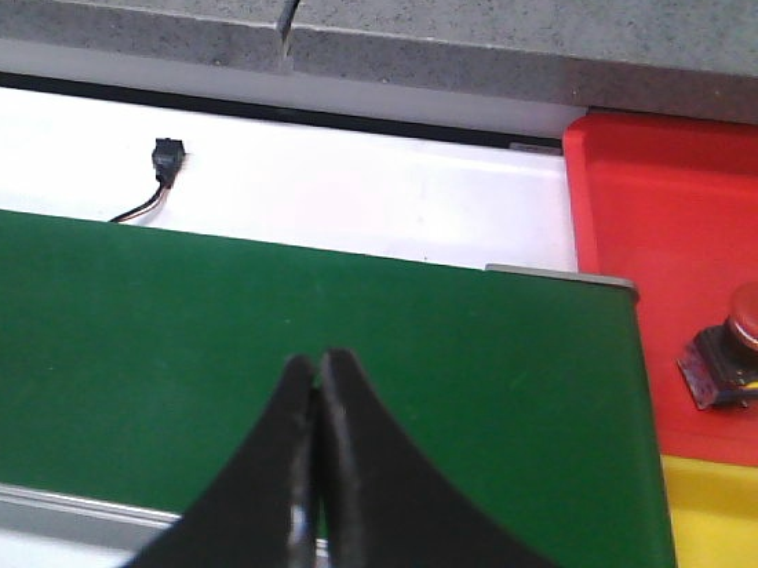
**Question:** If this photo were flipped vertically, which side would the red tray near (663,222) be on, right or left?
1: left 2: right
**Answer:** 2

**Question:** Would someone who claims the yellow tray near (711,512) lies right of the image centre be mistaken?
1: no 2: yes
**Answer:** 1

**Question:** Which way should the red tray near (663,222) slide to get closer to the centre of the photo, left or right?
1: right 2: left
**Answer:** 2

